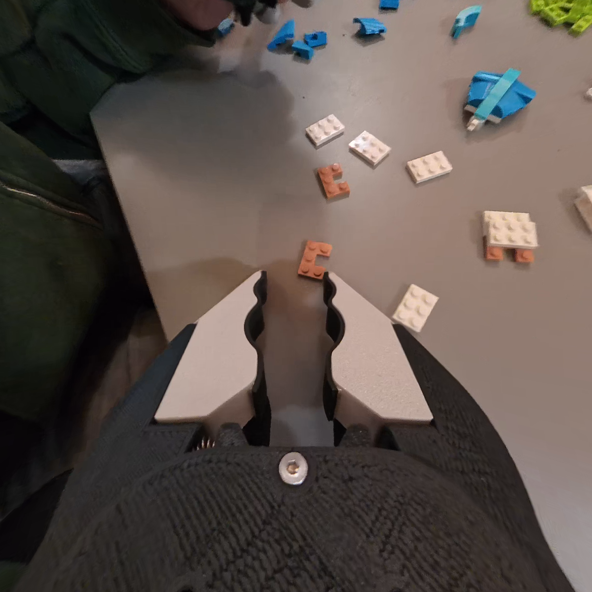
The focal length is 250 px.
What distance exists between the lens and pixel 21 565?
12.3 cm

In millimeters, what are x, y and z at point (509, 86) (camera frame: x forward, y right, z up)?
(161, 139, 136)

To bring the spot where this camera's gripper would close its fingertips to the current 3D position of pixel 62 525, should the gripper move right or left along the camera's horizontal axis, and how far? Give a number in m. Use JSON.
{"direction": "left", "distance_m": 0.043}

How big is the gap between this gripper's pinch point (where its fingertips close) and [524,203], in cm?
15.0

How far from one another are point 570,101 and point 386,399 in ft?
0.83

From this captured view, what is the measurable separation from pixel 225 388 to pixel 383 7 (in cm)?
32.2

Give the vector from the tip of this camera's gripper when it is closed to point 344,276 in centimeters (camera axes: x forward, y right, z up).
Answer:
(0.2, 3.1, -0.1)

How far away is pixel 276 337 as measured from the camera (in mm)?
149

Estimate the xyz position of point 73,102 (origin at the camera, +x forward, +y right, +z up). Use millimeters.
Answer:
(214, -192, 167)

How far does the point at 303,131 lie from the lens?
188 mm

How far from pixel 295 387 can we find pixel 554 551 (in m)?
0.14

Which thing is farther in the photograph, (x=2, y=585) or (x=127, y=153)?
(x=127, y=153)

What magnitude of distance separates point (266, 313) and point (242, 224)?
66 millimetres

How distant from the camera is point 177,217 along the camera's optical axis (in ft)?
0.59

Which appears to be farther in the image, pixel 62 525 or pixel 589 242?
pixel 589 242

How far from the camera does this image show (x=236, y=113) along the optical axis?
199 mm

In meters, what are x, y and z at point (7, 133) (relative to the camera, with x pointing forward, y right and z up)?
(0.204, -0.237, 0.134)

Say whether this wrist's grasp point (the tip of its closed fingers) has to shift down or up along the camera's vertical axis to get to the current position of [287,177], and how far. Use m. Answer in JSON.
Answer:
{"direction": "up", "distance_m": 0.072}

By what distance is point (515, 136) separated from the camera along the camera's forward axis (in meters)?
0.17

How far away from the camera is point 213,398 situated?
68 millimetres

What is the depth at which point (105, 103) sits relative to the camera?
217mm

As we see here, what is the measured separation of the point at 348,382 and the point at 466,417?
0.03m

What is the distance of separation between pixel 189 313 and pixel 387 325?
0.12m

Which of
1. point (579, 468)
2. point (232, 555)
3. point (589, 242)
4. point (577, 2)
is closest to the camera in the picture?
point (232, 555)

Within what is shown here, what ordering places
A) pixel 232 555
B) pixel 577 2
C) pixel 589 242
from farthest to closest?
pixel 577 2 → pixel 589 242 → pixel 232 555

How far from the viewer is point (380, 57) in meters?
0.20
